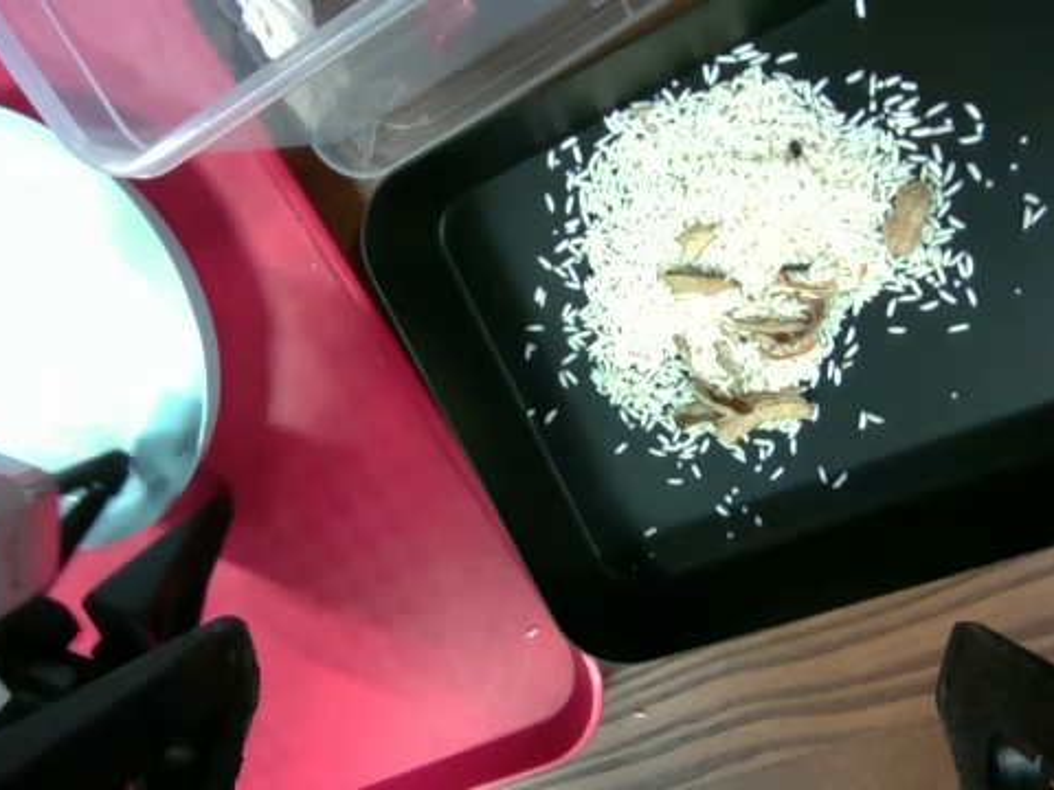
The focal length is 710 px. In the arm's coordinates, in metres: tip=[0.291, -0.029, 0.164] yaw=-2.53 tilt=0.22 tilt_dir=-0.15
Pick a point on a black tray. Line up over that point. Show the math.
Black tray: pixel (1015, 468)
Going straight down, the gripper lands at: (674, 363)
Gap right in the image: about 0.119 m
Gap up in the image: about -0.032 m
Image right, in the arm's axes = (cos(yaw), sin(yaw)) = (cos(-2.53), sin(-2.53)) = (-0.819, -0.574)
Image up, in the arm's axes = (-sin(yaw), cos(yaw)) = (0.574, -0.819)
Move = gap right * image right + gap up * image up = 0.119 * (-0.819, -0.574) + (-0.032) * (0.574, -0.819) = (-0.116, -0.042) m
Goal = tip + move = (0.291, -0.029) + (-0.116, -0.042) = (0.175, -0.071) m
Distance to move = sqrt((-0.116)^2 + (-0.042)^2) = 0.123 m
Lined up before the move (within 0.02 m)? 0.123 >= 0.02, so no
